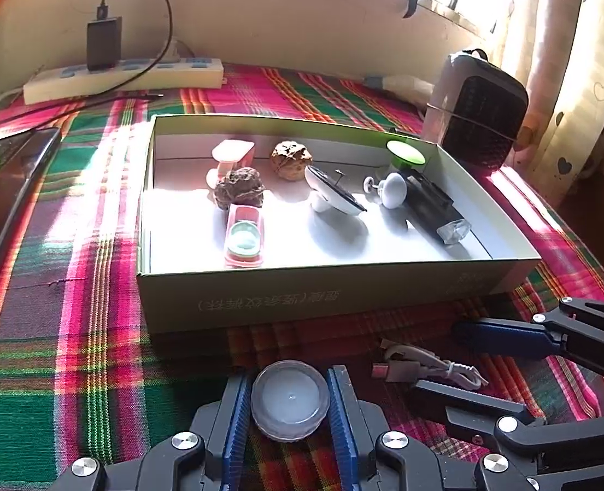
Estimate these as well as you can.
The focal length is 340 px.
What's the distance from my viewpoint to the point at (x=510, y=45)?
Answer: 45cm.
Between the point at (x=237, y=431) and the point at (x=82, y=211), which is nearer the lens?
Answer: The point at (x=237, y=431).
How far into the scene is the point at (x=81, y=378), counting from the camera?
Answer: 10cm.
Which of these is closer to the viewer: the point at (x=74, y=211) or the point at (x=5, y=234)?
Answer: The point at (x=5, y=234).
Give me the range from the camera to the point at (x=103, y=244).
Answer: 15cm.
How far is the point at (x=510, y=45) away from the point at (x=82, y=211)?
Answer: 68cm.
